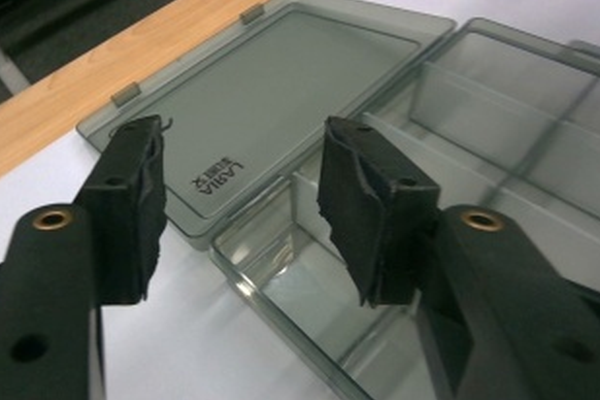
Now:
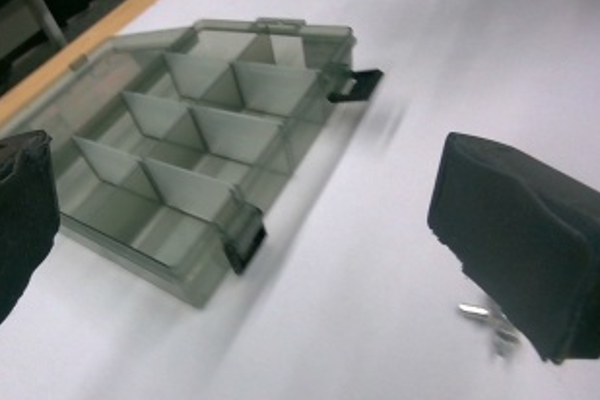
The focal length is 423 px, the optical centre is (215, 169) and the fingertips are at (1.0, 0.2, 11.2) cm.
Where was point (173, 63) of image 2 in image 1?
[431, 78]
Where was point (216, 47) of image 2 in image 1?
[497, 70]
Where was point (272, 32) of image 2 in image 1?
out of view
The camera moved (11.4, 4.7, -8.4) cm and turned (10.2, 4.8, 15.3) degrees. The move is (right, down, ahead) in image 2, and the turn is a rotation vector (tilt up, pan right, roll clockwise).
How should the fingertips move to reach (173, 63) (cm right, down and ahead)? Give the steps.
In image 1: (431, 78)
Lens distortion: small
With the camera's turn undone = (431, 78) rotated by (-10.2, -4.8, -15.3) degrees = (363, 110)
Parallax in x = 363 − 173 = 190 px
Pixels from centre = 363 − 215 = 148 px
Depth = (focal length × move right − pixels from centre × move ahead) / parallax = (423 × 11.4 − 148 × (-8.4)) / 190 = (4822.2 − (-1243.2)) / 190 = 6065.4 / 190 = 31.9 cm
Right of the camera = (x − centre x) × depth / focal length = (173 − 215) × 31.9 / 423 = -3.2 cm
Down from the camera = (y − centre y) × depth / focal length = (63 − 169) × 31.9 / 423 = -8.0 cm
Offset = (right, down, depth) − fingertips = (-3.2, -8.0, 31.9) − (1.0, 0.2, 11.2) = (-4.2, -8.2, 20.7) cm
Between the fingers? no
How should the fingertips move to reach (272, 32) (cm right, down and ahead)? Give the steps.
In image 1: out of view, so can't triangulate
Depth by eye ≈ 30.7 cm
Right of the camera = (x − centre x) × depth / focal length = (272 − 215) × 30.7 / 423 = 4.1 cm
Down from the camera = (y − centre y) × depth / focal length = (32 − 169) × 30.7 / 423 = -9.9 cm
Offset = (right, down, depth) − fingertips = (4.1, -9.9, 30.7) − (1.0, 0.2, 11.2) = (3.1, -10.1, 19.5) cm
Between the fingers? no
